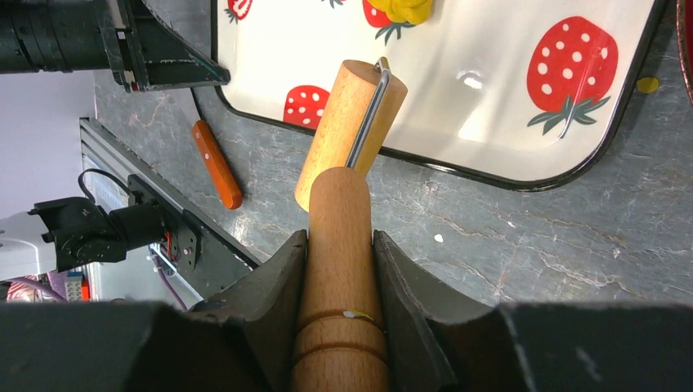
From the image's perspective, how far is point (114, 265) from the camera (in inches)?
28.62

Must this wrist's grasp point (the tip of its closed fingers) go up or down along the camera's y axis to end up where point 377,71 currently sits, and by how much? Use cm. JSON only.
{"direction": "up", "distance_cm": 8.9}

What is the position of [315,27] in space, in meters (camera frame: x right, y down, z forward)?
(-0.025, -0.144, 0.298)

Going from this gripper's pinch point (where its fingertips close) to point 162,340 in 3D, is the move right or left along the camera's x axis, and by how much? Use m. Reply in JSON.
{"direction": "left", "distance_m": 0.016}

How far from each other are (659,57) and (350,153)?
0.541ft

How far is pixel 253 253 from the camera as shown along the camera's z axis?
1.405 ft

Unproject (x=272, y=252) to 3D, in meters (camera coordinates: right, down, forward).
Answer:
(-0.083, 0.063, 0.406)

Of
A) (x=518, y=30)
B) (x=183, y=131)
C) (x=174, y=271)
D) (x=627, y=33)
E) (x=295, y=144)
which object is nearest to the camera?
(x=627, y=33)

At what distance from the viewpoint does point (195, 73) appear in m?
0.351

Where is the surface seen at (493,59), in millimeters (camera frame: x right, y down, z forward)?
(94, -88, 223)

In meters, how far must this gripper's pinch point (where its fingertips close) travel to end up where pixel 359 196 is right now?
0.019

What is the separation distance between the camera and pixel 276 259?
0.354 feet

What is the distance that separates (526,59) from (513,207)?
0.310 feet

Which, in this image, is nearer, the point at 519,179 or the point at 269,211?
the point at 519,179

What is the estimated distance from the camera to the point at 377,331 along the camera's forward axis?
0.099 meters

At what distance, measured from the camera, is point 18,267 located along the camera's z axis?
390 millimetres

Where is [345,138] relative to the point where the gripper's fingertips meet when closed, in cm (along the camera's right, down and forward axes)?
(0.1, -5.0, 4.8)

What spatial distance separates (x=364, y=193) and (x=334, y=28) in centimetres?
19.1

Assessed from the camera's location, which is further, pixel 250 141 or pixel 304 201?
pixel 250 141

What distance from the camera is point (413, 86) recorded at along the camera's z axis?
0.259 metres

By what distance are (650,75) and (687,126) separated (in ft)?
0.104

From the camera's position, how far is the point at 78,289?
2.871ft

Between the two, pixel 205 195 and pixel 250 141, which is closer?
pixel 250 141

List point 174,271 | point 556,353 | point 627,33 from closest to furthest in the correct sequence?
1. point 556,353
2. point 627,33
3. point 174,271

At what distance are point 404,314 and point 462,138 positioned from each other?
20.6 centimetres

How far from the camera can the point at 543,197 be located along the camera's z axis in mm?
225
